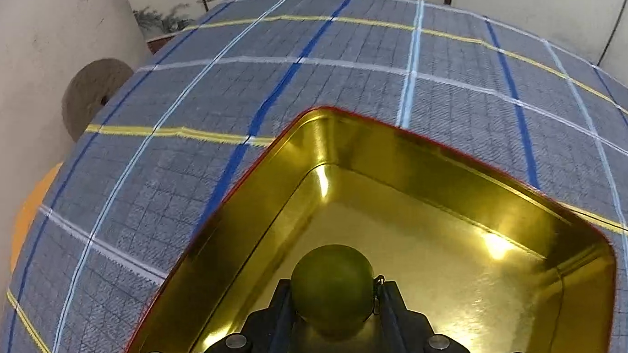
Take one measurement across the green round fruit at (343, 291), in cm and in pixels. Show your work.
True size ≈ 3.3 cm
Edge pixels: (291, 293), (374, 291)
Size in pixels = sqrt((374 - 291)^2 + (293 - 291)^2) = 83 px
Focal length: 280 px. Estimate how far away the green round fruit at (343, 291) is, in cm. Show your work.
Depth = focal length * true size / size in pixels = 280 * 3.3 / 83 = 11.1 cm
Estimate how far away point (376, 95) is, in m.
0.209
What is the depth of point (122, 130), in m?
0.216
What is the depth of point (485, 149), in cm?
18.0
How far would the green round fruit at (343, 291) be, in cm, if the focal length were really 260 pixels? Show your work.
Depth = focal length * true size / size in pixels = 260 * 3.3 / 83 = 10.3 cm
